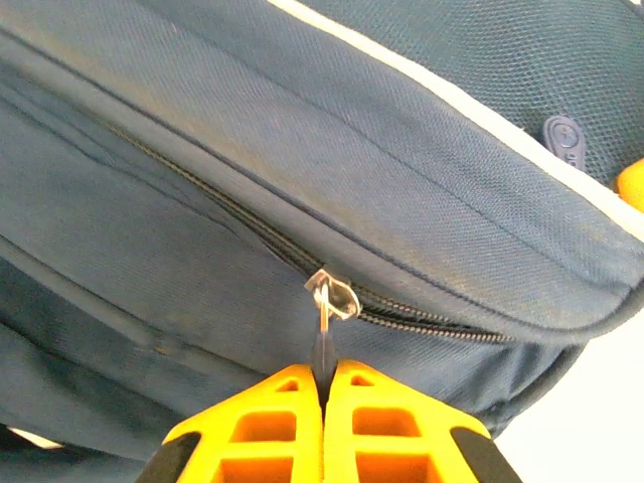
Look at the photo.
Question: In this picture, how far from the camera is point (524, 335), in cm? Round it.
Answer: 10 cm

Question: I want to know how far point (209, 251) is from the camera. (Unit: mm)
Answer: 119 mm

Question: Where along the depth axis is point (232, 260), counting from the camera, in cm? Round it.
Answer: 12 cm

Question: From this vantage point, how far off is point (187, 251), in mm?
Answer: 119 mm

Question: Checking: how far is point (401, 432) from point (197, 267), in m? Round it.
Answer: 0.08 m

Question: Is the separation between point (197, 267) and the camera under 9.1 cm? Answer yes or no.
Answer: no

